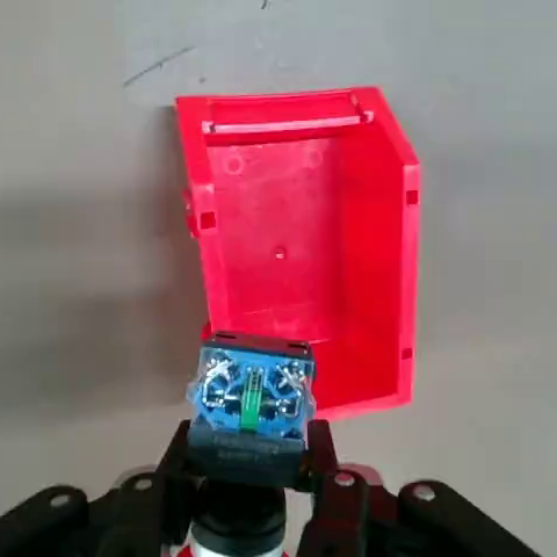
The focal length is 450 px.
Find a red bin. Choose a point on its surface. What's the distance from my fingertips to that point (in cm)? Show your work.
Where the fingertips would meet: at (257, 437), depth ≈ 15.6 cm
Red bin: at (302, 196), depth ≈ 28.2 cm
Ahead = object depth − fingertip depth = 28.2 − 15.6 = 12.6 cm
Right of the fingertips ≈ 2.1 cm
Down from the fingertips ≈ -10.7 cm
Distance = √(ahead² + right² + down²) = √(12.6² + 2.1² + (-10.7)²) = 16.7 cm
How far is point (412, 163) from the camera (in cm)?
21.7
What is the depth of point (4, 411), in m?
0.281
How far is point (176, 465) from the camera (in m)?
0.118
